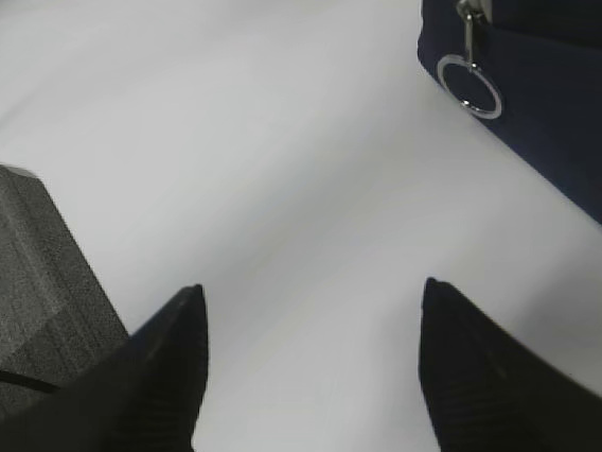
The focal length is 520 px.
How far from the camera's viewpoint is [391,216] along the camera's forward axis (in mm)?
258

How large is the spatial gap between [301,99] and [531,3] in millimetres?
168

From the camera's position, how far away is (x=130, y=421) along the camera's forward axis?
0.07 meters

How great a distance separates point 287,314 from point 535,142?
137mm

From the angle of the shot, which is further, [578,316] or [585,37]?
[578,316]

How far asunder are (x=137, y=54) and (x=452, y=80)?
242 millimetres

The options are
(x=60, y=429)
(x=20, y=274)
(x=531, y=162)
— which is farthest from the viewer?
(x=20, y=274)

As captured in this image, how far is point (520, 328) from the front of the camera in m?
0.23

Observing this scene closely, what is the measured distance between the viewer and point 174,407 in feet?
0.32

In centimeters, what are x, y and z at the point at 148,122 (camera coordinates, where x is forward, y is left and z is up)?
(33.7, 9.8, 6.7)

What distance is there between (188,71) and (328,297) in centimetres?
18.5

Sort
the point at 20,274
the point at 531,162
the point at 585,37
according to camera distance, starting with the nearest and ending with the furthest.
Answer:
the point at 585,37, the point at 531,162, the point at 20,274

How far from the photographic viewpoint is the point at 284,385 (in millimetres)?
247

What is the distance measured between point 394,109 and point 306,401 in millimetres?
154

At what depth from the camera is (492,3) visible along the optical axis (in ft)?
0.51

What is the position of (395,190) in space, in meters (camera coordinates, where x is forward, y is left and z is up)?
(0.260, -0.048, 0.018)

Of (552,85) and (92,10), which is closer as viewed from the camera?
(552,85)

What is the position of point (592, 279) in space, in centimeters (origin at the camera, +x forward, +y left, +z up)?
(22.2, -12.5, -2.3)

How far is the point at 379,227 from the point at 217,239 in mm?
89

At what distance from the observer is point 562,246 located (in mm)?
231

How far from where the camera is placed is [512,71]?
17.6 centimetres

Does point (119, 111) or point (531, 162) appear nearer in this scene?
point (531, 162)

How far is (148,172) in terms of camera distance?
320mm
